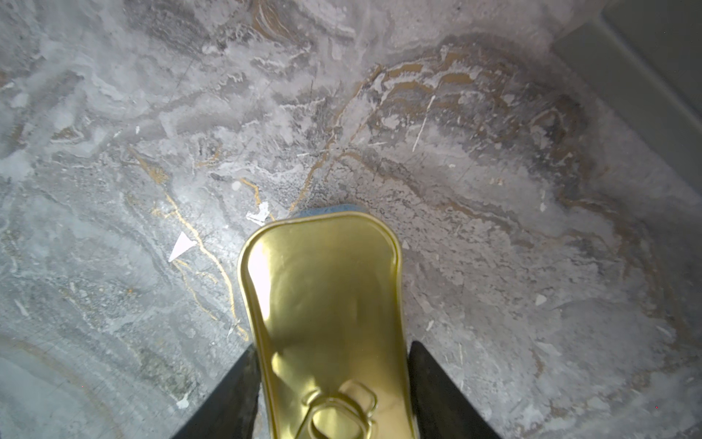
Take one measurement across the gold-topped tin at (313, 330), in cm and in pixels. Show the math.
Physical span ≈ 5.2 cm
Edge pixels: (253, 336), (401, 323)
Span in the image = sqrt((401 - 253)^2 + (336 - 323)^2) = 149 px
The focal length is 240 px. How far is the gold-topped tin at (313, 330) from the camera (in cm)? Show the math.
Distance = focal length * physical span / span in the image = 240 * 5.2 / 149 = 8.4 cm
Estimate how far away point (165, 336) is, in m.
0.146
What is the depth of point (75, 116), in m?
0.130
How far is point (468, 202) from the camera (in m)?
0.125
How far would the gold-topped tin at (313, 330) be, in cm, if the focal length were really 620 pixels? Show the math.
Distance = focal length * physical span / span in the image = 620 * 5.2 / 149 = 21.6 cm
